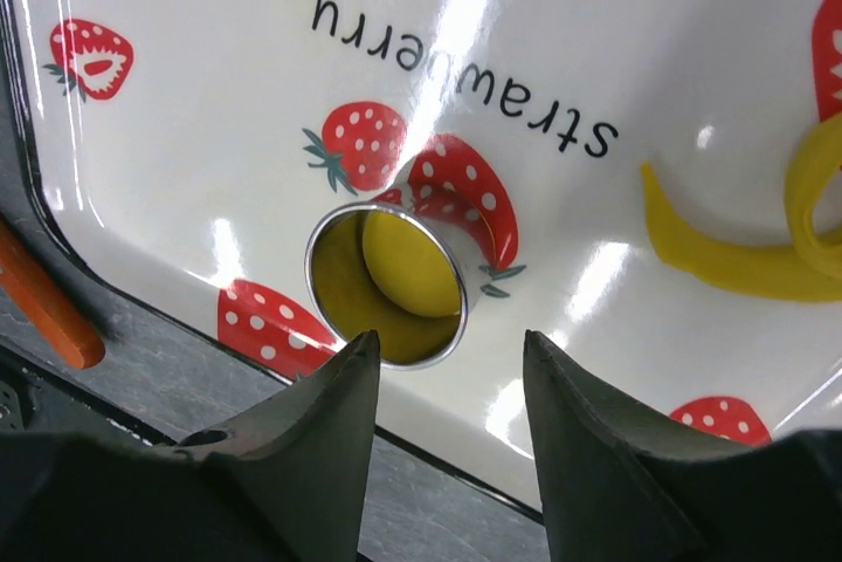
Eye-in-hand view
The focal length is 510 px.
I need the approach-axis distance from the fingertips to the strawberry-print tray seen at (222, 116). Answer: About 3.7 in, forward only.
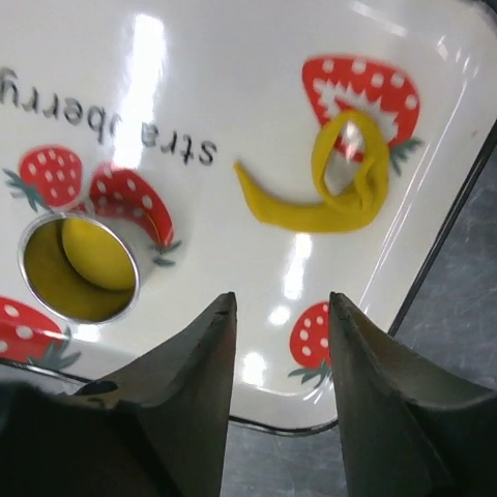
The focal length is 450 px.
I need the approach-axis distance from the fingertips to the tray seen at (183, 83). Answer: About 4.4 in, forward only.
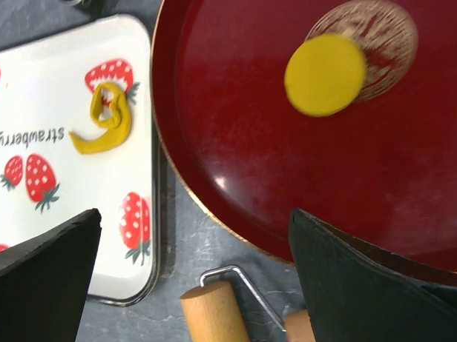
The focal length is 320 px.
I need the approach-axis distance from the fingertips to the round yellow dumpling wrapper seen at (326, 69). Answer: About 4.5 in, forward only.
